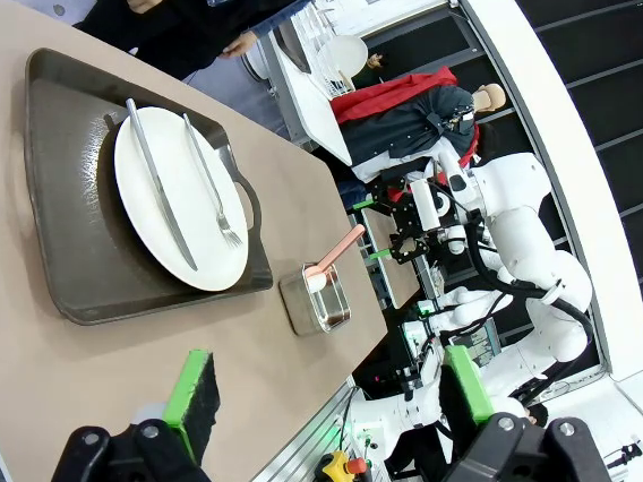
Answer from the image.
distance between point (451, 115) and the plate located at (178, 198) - 179cm
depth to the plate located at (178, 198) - 50cm
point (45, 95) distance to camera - 34cm
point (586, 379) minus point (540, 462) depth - 387cm
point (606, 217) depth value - 381cm
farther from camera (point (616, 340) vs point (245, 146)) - point (616, 340)
